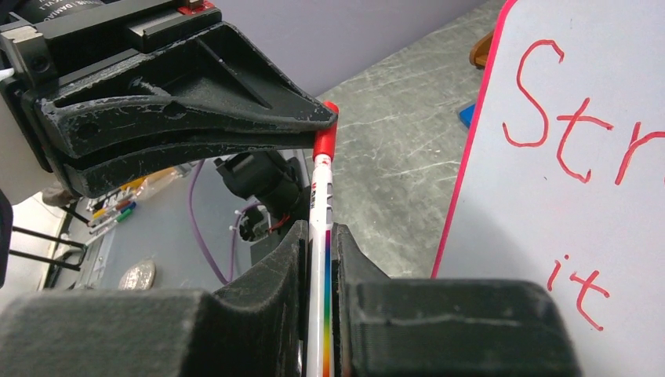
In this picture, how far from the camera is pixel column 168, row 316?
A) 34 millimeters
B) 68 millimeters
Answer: A) 34 millimeters
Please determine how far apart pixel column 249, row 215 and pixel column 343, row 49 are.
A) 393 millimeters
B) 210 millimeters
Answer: A) 393 millimeters
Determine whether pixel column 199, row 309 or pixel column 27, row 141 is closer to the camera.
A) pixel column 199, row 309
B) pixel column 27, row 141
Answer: A) pixel column 199, row 309
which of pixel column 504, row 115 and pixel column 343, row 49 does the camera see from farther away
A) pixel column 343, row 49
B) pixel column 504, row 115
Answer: A) pixel column 343, row 49
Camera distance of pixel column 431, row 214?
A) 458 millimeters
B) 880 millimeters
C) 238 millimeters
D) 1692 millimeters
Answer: A) 458 millimeters
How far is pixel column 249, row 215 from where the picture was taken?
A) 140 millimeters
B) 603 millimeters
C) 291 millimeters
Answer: B) 603 millimeters
